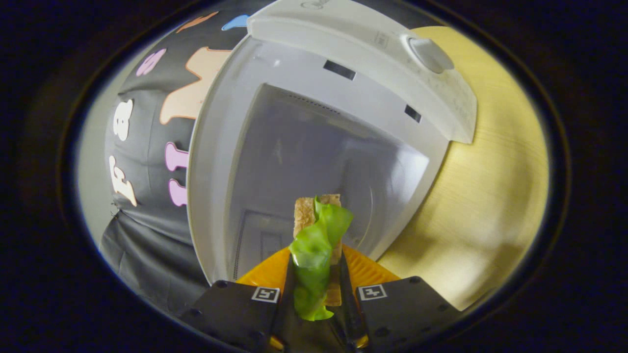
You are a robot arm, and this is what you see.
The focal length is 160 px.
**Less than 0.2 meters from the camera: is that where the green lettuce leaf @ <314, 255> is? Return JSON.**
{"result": true}

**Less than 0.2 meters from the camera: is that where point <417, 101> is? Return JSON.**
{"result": true}

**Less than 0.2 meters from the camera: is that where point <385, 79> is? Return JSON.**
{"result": true}

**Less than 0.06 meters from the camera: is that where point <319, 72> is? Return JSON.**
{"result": false}

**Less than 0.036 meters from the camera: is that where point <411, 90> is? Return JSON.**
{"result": false}

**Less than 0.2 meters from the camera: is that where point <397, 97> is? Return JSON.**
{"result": true}

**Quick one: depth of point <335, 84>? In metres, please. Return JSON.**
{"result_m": 0.090}

